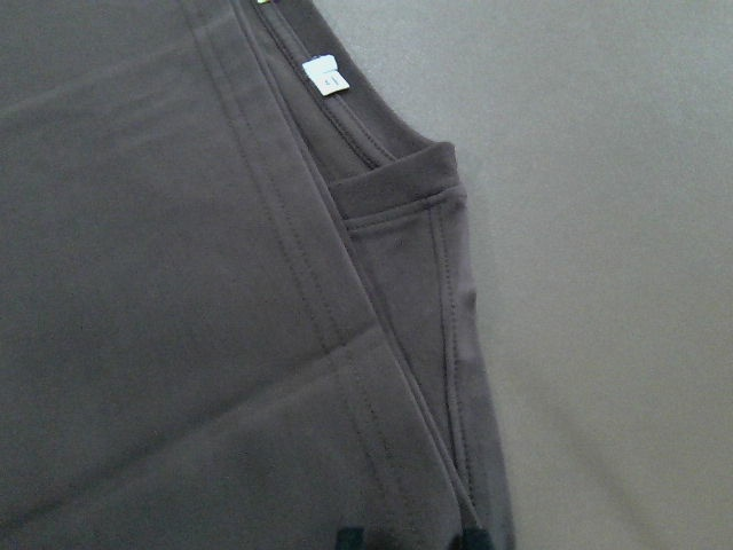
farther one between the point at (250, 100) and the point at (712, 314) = the point at (250, 100)
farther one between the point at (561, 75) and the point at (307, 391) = the point at (561, 75)
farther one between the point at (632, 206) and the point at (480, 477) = the point at (632, 206)
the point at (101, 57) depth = 226 millimeters
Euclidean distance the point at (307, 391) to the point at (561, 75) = 161 millimeters
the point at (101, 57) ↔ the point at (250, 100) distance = 71 millimeters
